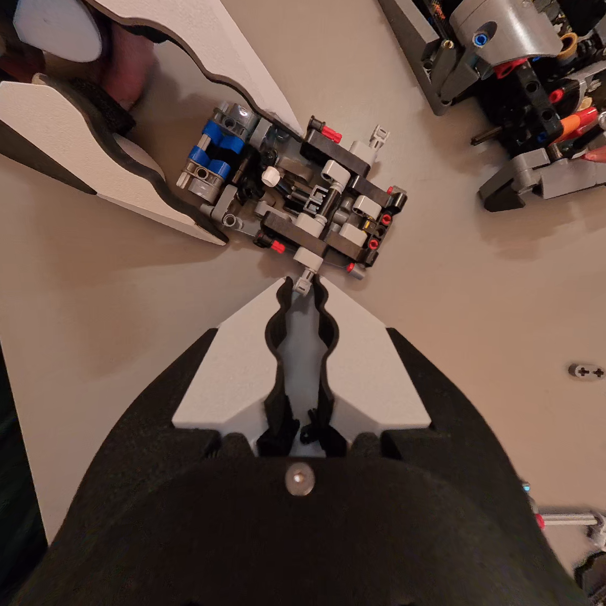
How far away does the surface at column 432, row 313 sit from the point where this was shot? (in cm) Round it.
15 cm.

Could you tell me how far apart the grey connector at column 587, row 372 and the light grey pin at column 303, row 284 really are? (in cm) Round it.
16 cm.

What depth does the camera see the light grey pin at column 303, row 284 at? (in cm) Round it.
14 cm.

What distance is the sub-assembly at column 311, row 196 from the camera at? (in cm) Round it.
14 cm.

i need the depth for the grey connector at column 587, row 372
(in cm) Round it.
14 cm.

